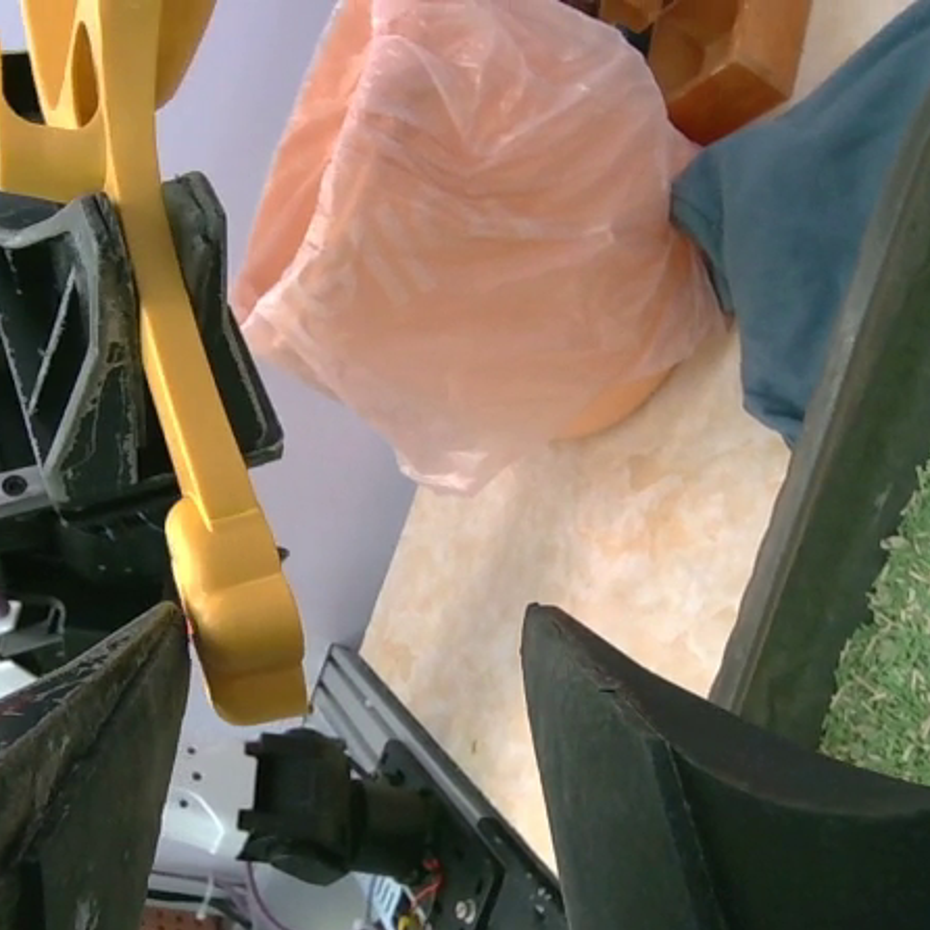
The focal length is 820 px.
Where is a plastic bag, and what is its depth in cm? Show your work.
Position in the image: (472, 270)
Endpoints: (341, 399), (628, 44)
Apparent size = sqrt((628 - 341)**2 + (399 - 44)**2) = 457 px
Real size ~ 23.5 cm
Distance from the camera = focal length * real size / apparent size = 820 * 23.5 / 457 = 42.2 cm
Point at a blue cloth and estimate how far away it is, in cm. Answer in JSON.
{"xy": [778, 199], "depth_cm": 39.6}
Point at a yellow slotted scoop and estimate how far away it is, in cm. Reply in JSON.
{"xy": [111, 61], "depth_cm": 13.8}
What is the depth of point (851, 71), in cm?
39.3
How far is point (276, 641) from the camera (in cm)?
13.7
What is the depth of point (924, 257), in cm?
29.4
